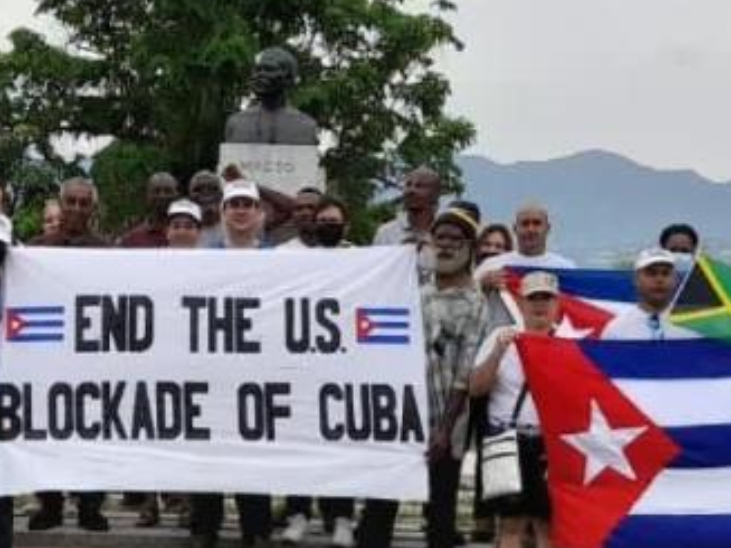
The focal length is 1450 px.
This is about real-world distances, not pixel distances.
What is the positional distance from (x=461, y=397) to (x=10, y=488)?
2395mm

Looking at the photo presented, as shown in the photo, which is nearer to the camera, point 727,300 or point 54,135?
point 727,300

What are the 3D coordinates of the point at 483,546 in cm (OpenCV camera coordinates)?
(69, 160, 851)

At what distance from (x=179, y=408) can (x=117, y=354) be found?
0.45 metres

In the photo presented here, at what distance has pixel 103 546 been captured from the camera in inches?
327

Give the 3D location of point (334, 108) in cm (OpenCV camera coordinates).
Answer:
(-57, -299, 2616)

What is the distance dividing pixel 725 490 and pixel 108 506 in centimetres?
415

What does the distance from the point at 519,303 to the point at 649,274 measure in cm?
70

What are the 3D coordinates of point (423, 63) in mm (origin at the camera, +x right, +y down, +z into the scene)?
(1091, -3967, 27317)

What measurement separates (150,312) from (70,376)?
0.56 metres

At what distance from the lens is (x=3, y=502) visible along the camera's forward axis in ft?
24.5

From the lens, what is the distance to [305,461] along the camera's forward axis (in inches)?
305

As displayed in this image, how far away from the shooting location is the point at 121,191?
26.0 m

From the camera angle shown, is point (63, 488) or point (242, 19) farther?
point (242, 19)

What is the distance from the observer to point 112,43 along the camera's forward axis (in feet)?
91.7

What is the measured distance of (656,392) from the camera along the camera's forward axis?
295 inches

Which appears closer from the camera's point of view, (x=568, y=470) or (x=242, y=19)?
(x=568, y=470)

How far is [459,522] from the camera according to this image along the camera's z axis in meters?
9.74

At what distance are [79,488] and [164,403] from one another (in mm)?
638

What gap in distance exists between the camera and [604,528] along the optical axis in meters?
7.36

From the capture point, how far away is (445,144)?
2719cm
